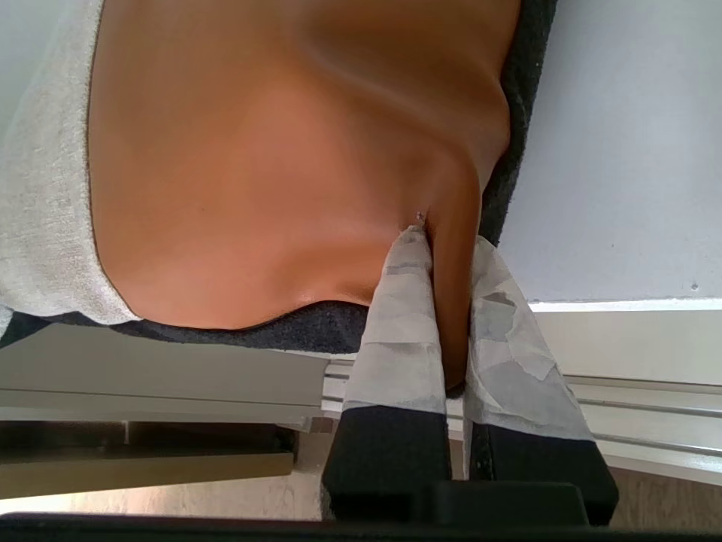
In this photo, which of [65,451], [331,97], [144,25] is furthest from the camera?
[65,451]

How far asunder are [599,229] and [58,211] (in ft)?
0.743

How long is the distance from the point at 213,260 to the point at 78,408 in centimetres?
51.1

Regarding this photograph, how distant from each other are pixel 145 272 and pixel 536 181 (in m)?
0.171

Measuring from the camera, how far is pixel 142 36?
0.630 feet

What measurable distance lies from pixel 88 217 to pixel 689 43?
24.9 cm

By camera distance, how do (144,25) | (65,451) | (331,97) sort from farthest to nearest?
1. (65,451)
2. (144,25)
3. (331,97)

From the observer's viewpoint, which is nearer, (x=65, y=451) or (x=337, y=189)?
(x=337, y=189)

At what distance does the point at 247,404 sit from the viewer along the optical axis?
755 millimetres

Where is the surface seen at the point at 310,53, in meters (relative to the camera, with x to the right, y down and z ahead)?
(-0.015, -0.065, 0.146)

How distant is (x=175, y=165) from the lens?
19.1 cm

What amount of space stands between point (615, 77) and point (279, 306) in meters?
0.160

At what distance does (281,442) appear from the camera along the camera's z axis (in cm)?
98.7

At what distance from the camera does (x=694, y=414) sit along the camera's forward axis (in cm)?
51.9

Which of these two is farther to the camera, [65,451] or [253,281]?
[65,451]

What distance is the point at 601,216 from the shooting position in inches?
7.12

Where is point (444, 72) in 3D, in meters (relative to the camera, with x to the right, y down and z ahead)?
(0.025, -0.059, 0.142)

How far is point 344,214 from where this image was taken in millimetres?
152

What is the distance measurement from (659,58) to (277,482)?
1049 millimetres

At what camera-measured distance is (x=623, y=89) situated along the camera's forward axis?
183 millimetres

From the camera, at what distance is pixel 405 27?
142mm

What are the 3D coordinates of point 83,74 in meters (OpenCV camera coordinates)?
(-0.114, -0.082, 0.210)
